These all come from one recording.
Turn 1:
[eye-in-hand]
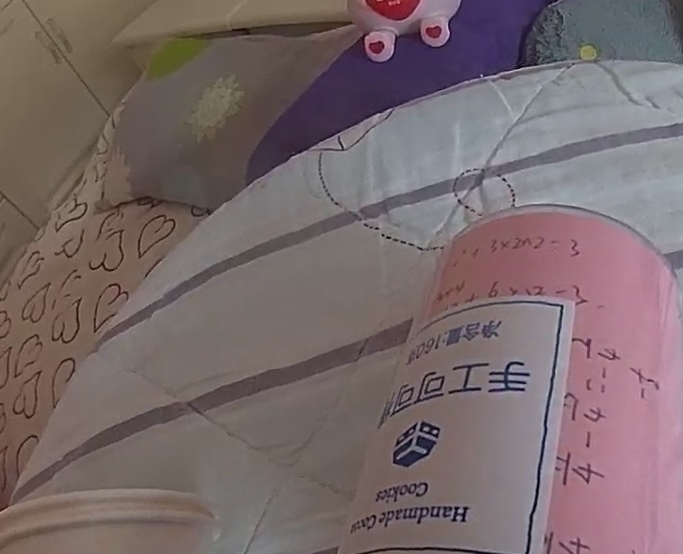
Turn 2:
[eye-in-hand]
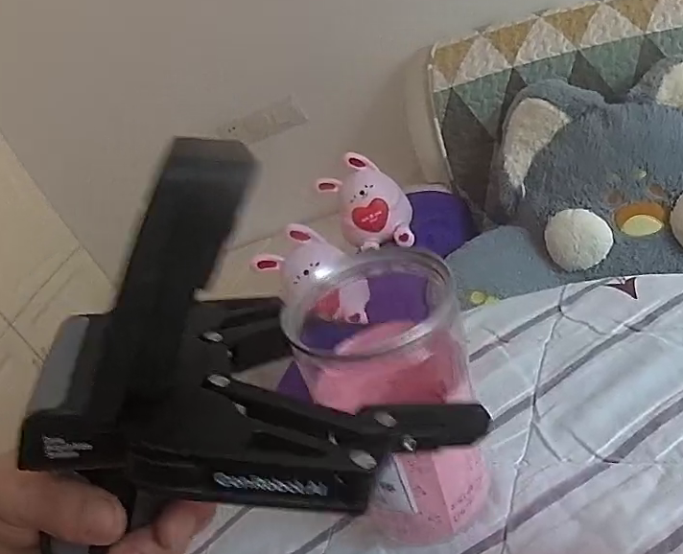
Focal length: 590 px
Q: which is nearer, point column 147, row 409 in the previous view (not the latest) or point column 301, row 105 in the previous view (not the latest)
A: point column 147, row 409 in the previous view (not the latest)
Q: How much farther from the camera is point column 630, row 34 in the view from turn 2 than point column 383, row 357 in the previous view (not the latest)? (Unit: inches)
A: 24.1 in
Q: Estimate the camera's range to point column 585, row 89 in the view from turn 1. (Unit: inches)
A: 9.3 in
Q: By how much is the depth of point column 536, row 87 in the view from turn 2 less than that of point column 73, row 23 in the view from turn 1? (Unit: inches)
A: 27.4 in
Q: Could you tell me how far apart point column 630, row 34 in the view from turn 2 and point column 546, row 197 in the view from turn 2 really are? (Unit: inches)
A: 12.4 in
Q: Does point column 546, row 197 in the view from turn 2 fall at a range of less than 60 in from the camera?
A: yes
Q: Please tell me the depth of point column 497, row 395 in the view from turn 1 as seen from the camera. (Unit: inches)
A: 3.6 in
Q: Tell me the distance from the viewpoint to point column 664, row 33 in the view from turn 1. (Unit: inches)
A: 22.3 in
